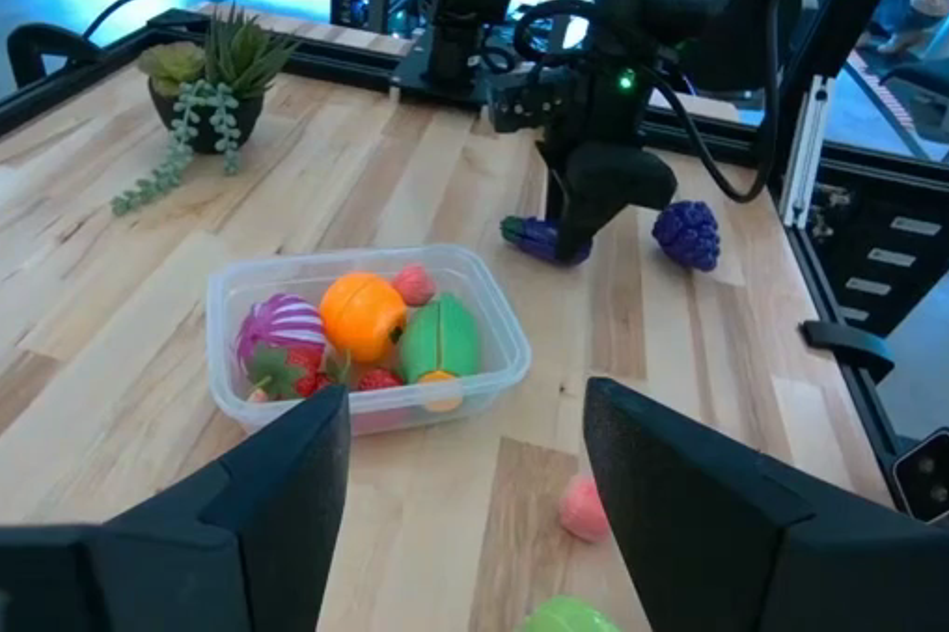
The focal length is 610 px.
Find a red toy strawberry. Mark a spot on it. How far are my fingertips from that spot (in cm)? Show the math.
Where the fingertips would meet: at (464, 408), depth ≈ 11.0 cm
Red toy strawberry: at (280, 368), depth ≈ 31.1 cm
Forward = object depth − fingertip depth = 31.1 − 11.0 = 20.1 cm
Right of the fingertips ≈ -7.6 cm
Down from the fingertips ≈ 1.5 cm
Total distance = √(forward² + right² + down²) = √(20.1² + (-7.6)² + 1.5²) = 21.5 cm
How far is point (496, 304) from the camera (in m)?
0.366
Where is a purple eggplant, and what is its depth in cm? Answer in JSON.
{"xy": [528, 232], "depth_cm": 48.5}
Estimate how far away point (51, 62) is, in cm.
67.3
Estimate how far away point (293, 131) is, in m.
0.620
